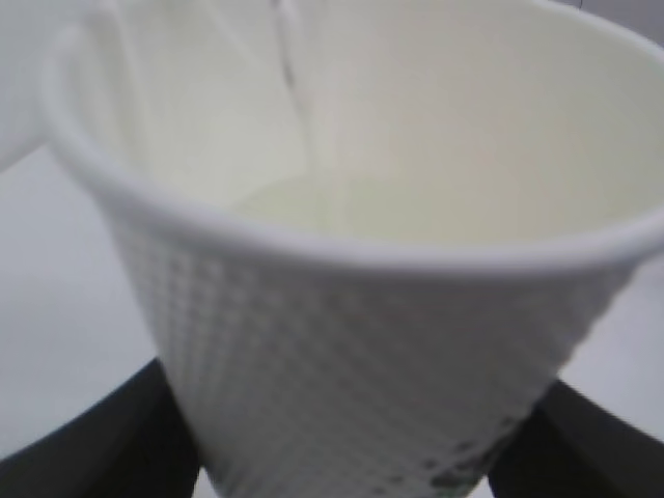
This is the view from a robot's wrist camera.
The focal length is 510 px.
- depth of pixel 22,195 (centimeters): 43.5
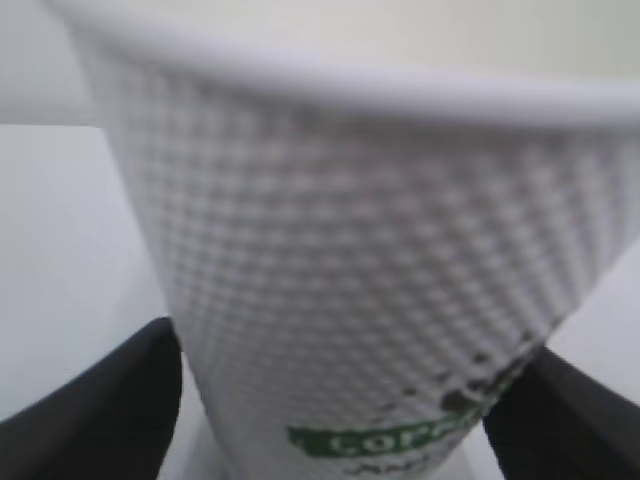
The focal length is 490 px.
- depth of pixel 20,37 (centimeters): 24.6
